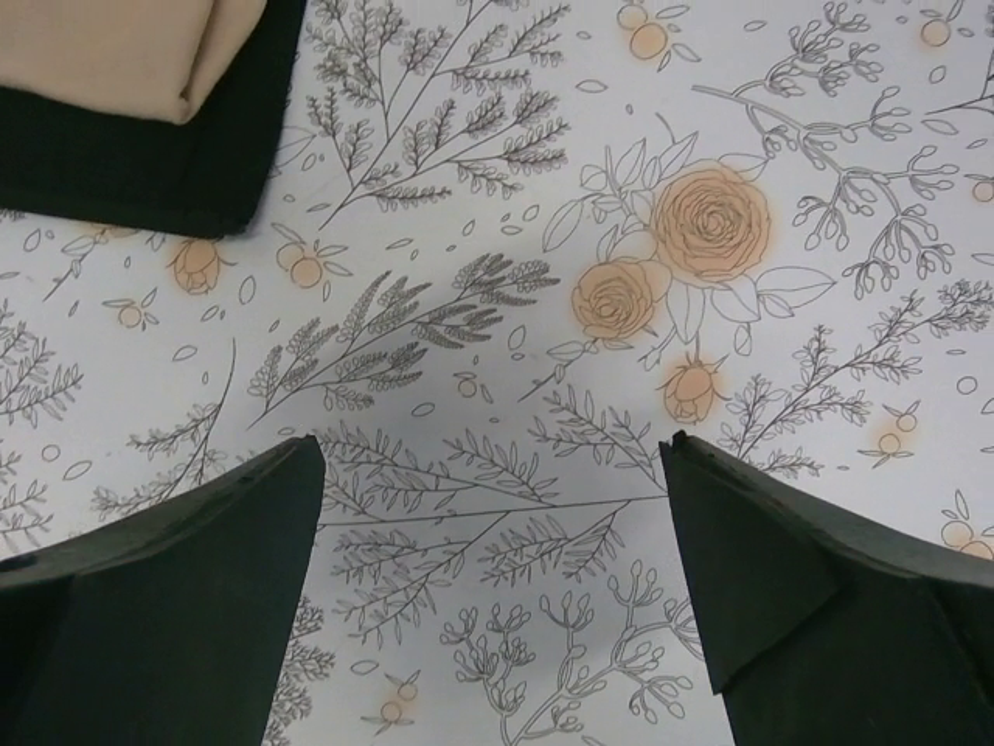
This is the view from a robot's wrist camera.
### What side-to-side motion aligns the claw with the cloth located at x=132, y=58?
Left 11.3 cm

### Quick check: fingertips to the cloth located at x=132, y=58, along the approach axis, how far?
11.6 cm

